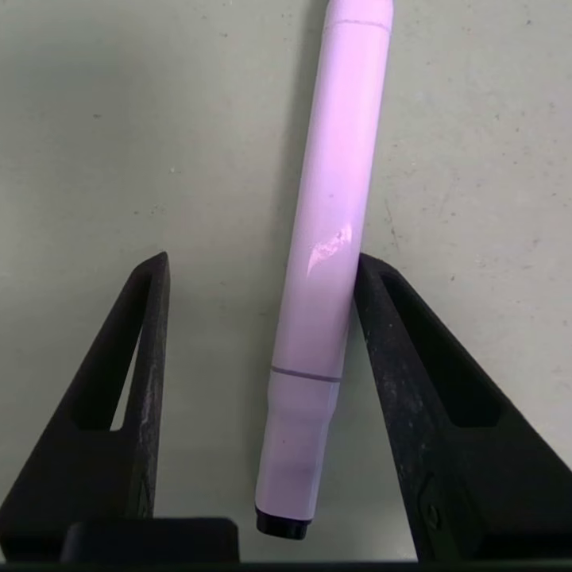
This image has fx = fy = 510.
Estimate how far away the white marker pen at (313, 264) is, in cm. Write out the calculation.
Physical size ≈ 1.5 cm
Edges: (288, 261), (356, 271)
Apparent size = sqrt((356 - 288)^2 + (271 - 261)^2) = 69 px
Depth = focal length * physical size / apparent size = 510 * 1.5 / 69 = 11.1 cm
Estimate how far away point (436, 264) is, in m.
0.112
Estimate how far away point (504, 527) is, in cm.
7.0
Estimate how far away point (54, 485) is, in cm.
7.7
